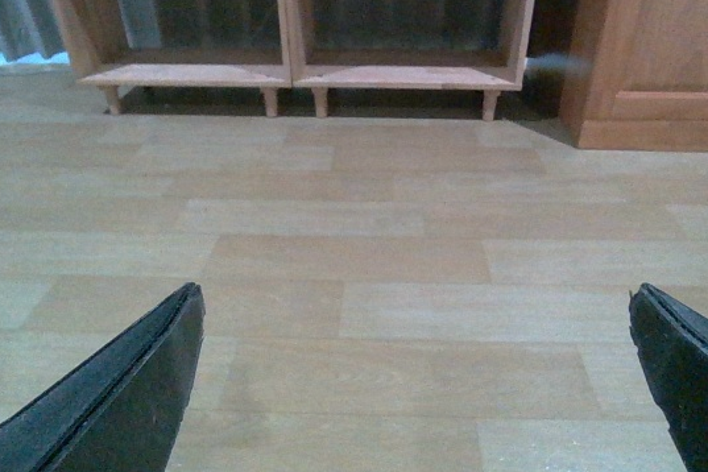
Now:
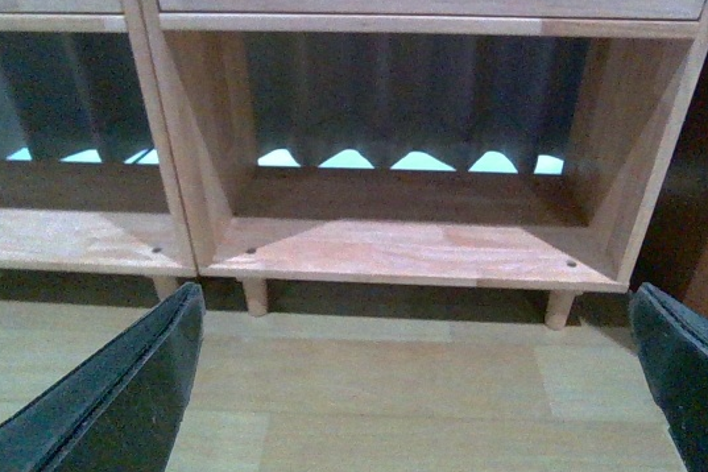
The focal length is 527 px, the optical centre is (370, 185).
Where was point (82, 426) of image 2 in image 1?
on the gripper
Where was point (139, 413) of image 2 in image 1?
on the gripper
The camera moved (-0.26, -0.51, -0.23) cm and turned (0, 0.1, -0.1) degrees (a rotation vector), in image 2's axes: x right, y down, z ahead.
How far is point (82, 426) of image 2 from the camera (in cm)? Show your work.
In image 1: it moves with the camera, so can't triangulate
Estimated depth ≈ 6.6 cm
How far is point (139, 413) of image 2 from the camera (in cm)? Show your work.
In image 1: it moves with the camera, so can't triangulate
Estimated depth ≈ 7.8 cm
